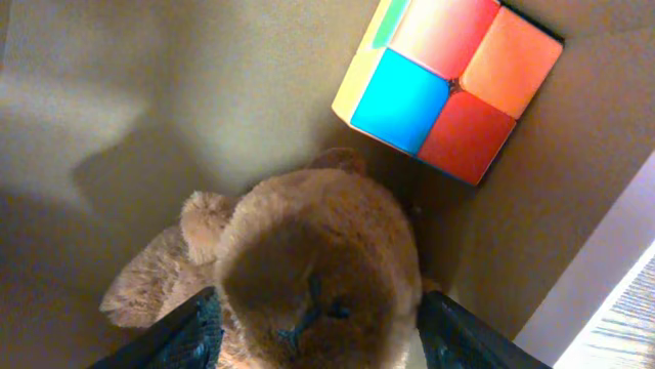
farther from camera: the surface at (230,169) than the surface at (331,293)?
Yes.
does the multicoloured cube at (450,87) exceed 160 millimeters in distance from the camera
No.
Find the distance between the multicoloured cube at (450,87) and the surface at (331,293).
69 millimeters.
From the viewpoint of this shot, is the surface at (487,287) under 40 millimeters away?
No.
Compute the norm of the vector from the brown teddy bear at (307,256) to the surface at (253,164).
84 millimeters.
